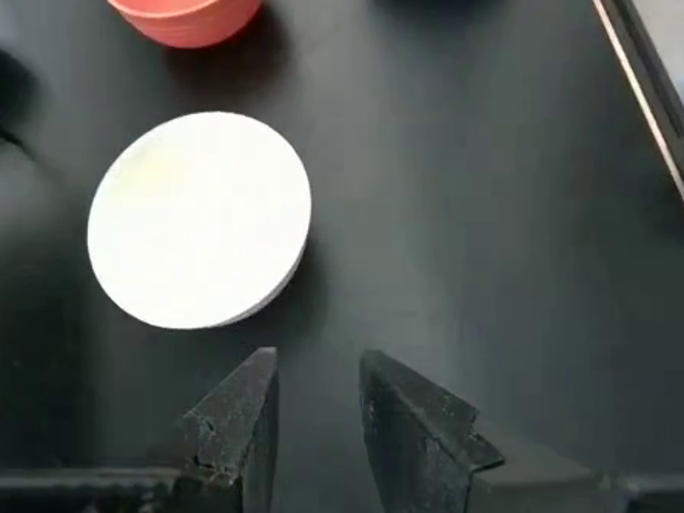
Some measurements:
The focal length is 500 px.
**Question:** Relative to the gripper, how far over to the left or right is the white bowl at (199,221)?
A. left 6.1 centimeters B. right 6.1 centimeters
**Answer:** A.

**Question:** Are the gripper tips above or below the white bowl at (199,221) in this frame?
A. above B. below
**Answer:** B.

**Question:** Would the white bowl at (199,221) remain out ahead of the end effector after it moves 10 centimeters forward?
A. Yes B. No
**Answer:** A.

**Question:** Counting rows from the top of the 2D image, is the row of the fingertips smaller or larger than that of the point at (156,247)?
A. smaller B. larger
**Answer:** B.

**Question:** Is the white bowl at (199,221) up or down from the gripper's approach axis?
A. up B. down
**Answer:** B.

